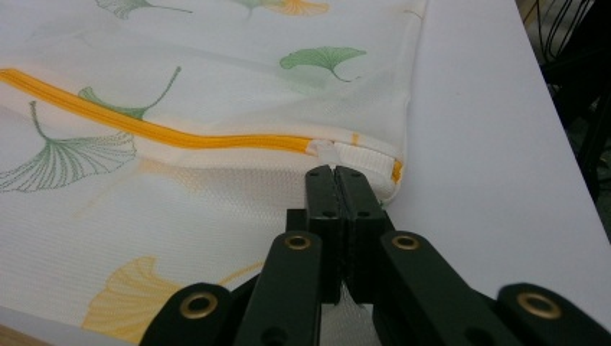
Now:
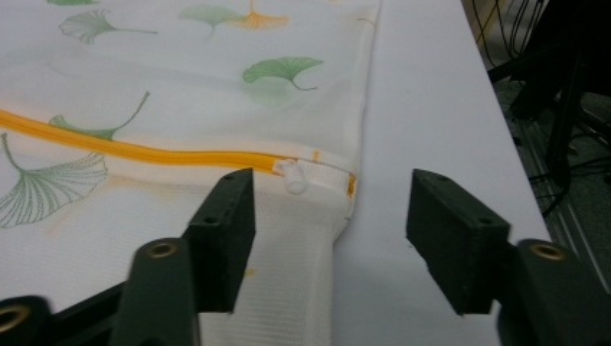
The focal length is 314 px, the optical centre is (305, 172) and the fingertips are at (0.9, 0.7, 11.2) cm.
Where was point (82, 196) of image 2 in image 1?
[109, 170]
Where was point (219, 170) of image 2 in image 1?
[252, 153]
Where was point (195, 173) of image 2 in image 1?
[226, 156]
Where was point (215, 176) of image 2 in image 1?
[247, 159]
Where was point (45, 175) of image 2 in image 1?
[72, 145]
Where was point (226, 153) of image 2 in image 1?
[260, 137]
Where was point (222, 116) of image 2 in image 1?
[258, 102]
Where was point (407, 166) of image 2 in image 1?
[457, 166]
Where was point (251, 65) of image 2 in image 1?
[289, 53]
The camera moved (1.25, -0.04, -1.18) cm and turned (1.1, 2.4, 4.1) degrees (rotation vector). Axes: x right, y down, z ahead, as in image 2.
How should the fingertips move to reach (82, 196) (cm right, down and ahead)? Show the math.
In image 1: (109, 170)
Lens distortion: small
Without the rotation = (109, 170) rotated by (-1.1, -2.4, -4.1) degrees = (91, 191)
Disparity in x = 91 − 82 = 9 px, too small to triangulate
Depth ≈ 13.8 cm
Right of the camera = (x − centre x) × depth ÷ focal length = (82 − 305) × 13.8 ÷ 314 = -9.8 cm
Down from the camera = (y − centre y) × depth ÷ focal length = (196 − 172) × 13.8 ÷ 314 = 1.1 cm
From the fingertips = (right, down, depth) − fingertips = (-9.8, 1.1, 13.8) − (0.9, 0.7, 11.2) = (-10.7, 0.4, 2.6) cm
Between the fingers? no
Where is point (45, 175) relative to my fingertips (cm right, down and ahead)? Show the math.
In image 1: (72, 145)
Lens distortion: small
Without the rotation = (72, 145) rotated by (-1.1, -2.4, -4.1) degrees = (50, 168)
Disparity in y = 168 − 175 = -7 px, too small to triangulate
Depth ≈ 14.4 cm
Right of the camera = (x − centre x) × depth ÷ focal length = (45 − 305) × 14.4 ÷ 314 = -11.9 cm
Down from the camera = (y − centre y) × depth ÷ focal length = (175 − 172) × 14.4 ÷ 314 = 0.1 cm
From the fingertips = (right, down, depth) − fingertips = (-11.9, 0.1, 14.4) − (0.9, 0.7, 11.2) = (-12.8, -0.6, 3.2) cm
Between the fingers? no
